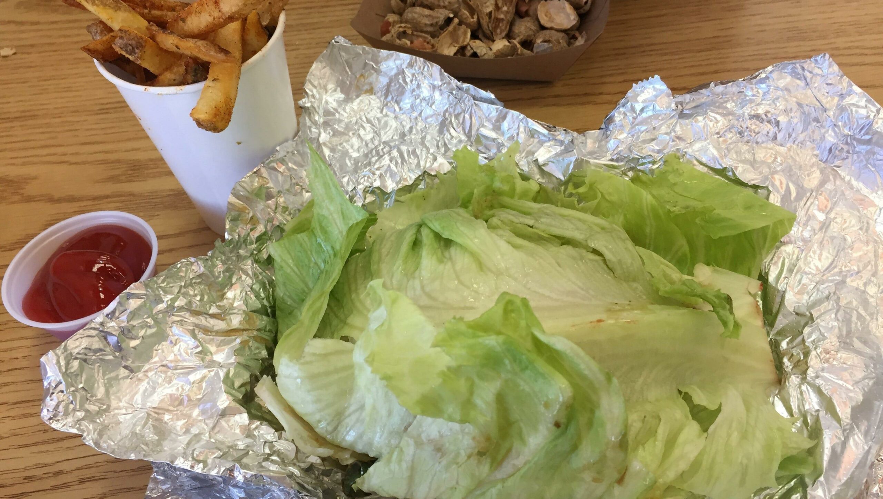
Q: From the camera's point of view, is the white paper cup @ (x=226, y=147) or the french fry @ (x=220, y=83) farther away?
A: The white paper cup is further away.
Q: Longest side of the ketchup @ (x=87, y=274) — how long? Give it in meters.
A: I'd guess 0.066 m.
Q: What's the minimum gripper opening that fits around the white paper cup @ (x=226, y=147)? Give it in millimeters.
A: Something like 70 mm.
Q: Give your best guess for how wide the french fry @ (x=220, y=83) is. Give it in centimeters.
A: It's about 1.2 cm across.
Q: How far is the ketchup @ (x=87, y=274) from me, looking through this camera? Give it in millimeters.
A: The ketchup @ (x=87, y=274) sits about 289 mm away.
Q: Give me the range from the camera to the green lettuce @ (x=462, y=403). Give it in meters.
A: It's about 0.202 m away.
